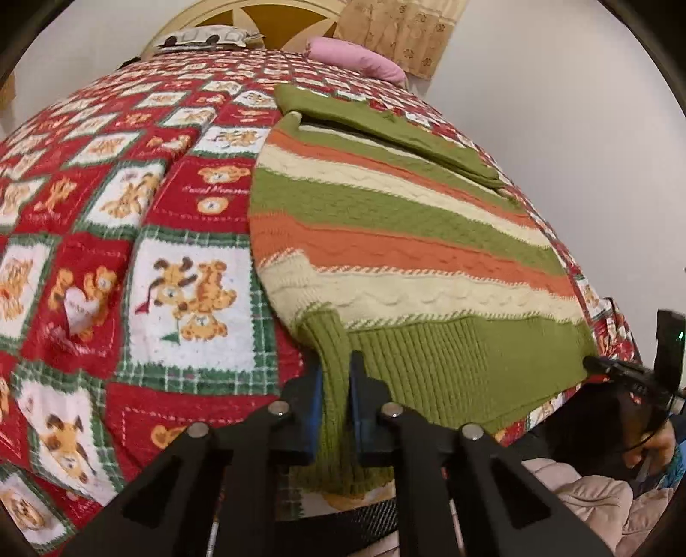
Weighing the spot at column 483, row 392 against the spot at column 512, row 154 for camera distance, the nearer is the spot at column 483, row 392.
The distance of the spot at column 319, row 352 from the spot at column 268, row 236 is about 7.6 centimeters.
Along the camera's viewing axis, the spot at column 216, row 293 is 12.6 centimeters out.
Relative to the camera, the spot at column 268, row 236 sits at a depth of 14.7 centimeters.
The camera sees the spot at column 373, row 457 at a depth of 6.9 centimeters.
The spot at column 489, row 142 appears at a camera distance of 144.7 centimeters.
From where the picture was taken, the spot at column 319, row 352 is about 11.3 centimeters away.
